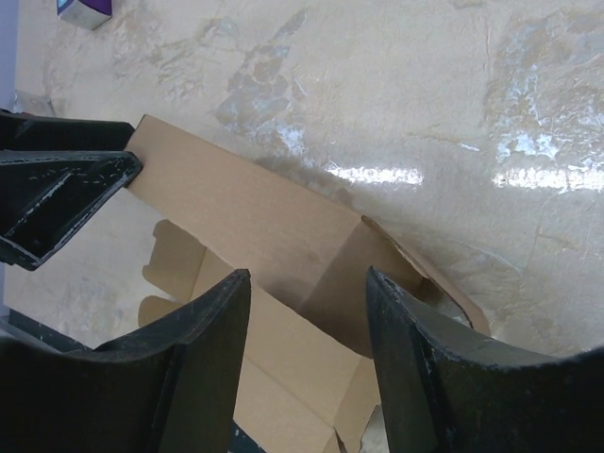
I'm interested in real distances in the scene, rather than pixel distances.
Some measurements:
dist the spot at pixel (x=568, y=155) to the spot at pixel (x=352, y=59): 5.9 inches
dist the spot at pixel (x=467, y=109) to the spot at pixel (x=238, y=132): 7.3 inches
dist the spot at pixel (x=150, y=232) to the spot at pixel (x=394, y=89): 11.1 inches
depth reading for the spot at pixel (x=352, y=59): 10.2 inches
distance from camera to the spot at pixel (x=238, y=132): 12.6 inches
